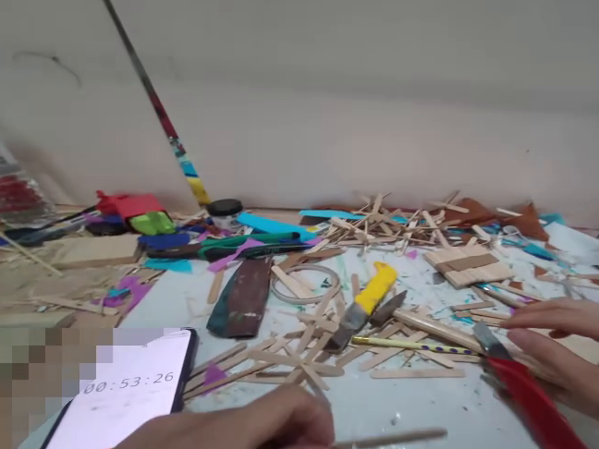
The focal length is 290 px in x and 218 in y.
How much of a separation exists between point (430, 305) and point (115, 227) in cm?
51.3

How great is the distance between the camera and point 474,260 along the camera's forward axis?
1.237 feet

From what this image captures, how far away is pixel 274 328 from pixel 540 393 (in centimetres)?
25.7

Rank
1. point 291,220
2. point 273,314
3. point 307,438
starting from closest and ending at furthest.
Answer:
1. point 307,438
2. point 273,314
3. point 291,220

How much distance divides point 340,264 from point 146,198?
12.84 inches

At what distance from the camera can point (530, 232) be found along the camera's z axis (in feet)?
1.428

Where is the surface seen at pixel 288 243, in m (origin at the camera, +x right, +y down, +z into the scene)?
(-0.014, 0.039, 0.458)

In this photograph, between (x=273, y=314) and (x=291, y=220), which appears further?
(x=291, y=220)

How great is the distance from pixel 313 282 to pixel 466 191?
0.452 m

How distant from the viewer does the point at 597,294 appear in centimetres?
30.9

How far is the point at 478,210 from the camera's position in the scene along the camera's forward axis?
0.476 meters

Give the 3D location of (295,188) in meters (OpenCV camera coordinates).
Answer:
(-0.003, -0.097, 0.643)

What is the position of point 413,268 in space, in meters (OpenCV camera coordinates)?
(0.165, 0.083, 0.391)

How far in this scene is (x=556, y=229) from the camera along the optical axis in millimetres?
433

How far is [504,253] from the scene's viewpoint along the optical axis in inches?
16.15

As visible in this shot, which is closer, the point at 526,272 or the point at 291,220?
the point at 526,272

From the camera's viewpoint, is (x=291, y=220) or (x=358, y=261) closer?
(x=358, y=261)

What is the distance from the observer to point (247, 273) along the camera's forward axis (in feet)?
1.286

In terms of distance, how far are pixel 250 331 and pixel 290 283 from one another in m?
0.095

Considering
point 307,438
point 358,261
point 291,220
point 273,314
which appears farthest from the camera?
point 291,220

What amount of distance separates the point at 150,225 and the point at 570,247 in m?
0.667

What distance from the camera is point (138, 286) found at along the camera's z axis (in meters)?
0.400

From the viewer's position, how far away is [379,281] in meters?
0.356
